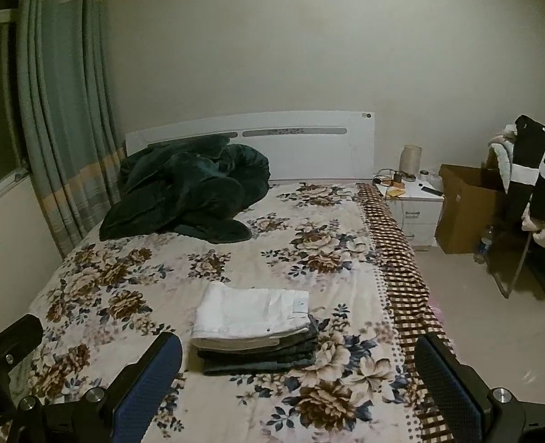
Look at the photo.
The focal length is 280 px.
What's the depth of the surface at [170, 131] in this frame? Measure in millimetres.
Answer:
1848 mm or so.
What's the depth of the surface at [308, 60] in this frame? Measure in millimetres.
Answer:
1594 mm or so.
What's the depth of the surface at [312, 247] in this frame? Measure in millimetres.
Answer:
1175 mm or so.
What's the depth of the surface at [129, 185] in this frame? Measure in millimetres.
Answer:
1550 mm or so.
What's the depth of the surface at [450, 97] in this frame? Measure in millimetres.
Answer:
1586 mm or so.
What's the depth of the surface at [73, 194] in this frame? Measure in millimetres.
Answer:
1435 mm or so.
